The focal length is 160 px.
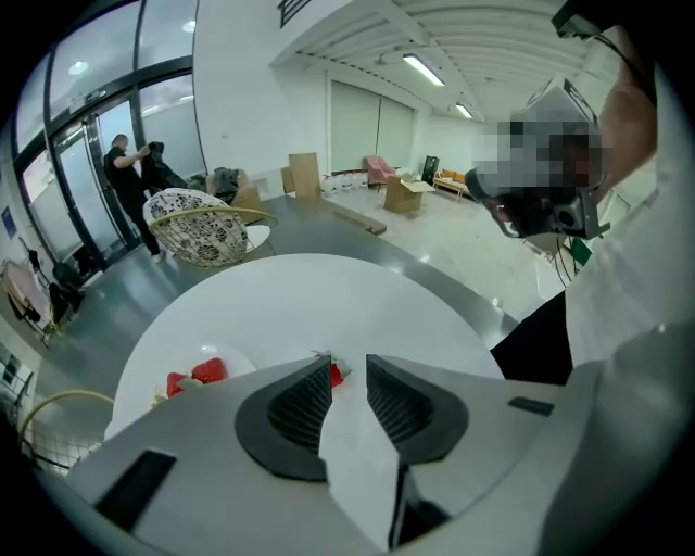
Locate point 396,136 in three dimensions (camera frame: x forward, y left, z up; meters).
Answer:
(4.083, -1.478, 4.410)

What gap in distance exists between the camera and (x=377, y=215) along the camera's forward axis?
2822 millimetres

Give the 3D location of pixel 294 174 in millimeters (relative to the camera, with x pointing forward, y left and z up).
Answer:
(2717, 1025, 1949)

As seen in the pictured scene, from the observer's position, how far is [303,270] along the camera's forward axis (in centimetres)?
27.6

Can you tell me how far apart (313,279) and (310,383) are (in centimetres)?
19.4

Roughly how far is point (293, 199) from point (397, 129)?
4197 millimetres

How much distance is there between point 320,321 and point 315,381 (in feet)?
0.44

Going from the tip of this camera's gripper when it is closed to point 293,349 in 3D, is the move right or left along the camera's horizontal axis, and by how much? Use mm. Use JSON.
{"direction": "left", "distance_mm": 79}

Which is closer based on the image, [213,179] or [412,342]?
[412,342]

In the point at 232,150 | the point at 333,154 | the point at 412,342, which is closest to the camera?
the point at 412,342

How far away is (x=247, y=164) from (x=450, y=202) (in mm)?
4998

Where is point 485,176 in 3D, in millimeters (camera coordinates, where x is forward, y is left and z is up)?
(84, -95, 70)

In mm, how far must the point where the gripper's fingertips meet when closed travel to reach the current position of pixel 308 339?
119

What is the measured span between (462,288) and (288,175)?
3226 mm

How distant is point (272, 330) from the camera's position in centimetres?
21.2

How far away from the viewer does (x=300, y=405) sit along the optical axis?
0.252 feet

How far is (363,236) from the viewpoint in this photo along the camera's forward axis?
1.80 metres

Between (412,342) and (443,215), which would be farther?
(443,215)

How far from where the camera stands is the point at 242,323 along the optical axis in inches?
8.46

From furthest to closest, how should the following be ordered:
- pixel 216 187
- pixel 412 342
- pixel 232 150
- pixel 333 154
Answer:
pixel 333 154, pixel 232 150, pixel 216 187, pixel 412 342

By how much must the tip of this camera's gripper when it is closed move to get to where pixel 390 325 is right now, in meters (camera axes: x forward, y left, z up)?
(0.110, -0.049, -0.013)

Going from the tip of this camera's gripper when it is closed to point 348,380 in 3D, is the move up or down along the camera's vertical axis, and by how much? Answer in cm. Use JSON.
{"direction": "down", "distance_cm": 6.5}

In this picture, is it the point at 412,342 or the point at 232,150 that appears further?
the point at 232,150

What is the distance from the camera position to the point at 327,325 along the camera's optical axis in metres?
0.22

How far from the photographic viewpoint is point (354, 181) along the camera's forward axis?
3.77m

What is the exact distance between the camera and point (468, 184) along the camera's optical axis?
3.92 inches

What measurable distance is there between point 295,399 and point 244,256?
73.3cm
